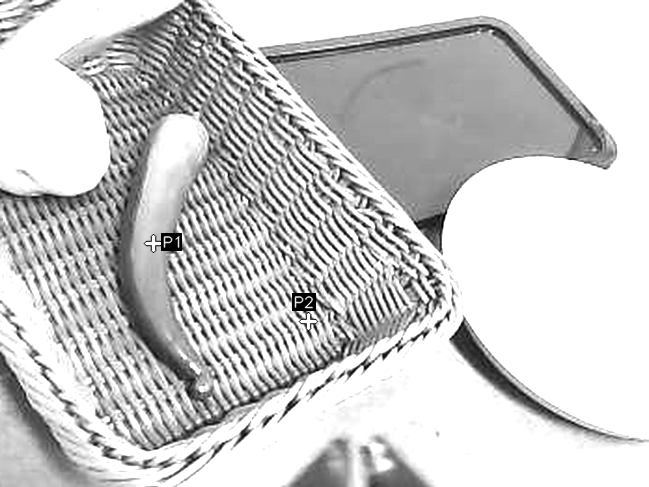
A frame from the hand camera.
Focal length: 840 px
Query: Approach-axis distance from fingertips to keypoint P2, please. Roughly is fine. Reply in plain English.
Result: 11 in.
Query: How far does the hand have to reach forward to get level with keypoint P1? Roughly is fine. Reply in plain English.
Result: 11 in from the fingertips.
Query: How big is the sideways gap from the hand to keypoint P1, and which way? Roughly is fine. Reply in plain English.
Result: Maybe 4 in left.
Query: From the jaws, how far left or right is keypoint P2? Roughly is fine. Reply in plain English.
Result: That's 1 in left.
